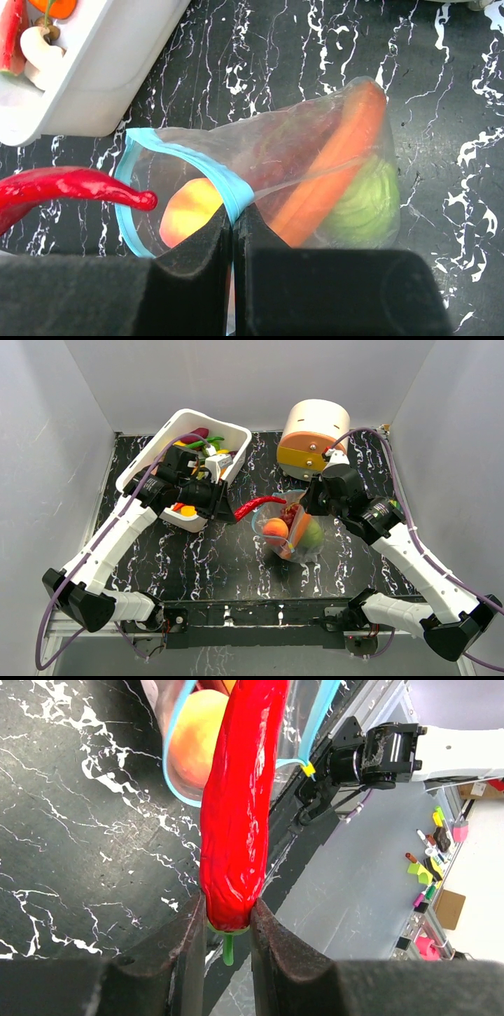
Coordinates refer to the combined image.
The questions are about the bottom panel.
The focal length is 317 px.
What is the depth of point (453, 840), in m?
0.848
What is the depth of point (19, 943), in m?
0.320
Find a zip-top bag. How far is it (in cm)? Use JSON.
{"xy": [298, 717], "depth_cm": 49.3}
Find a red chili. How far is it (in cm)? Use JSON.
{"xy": [239, 811], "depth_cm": 12.5}
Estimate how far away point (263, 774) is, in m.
0.126
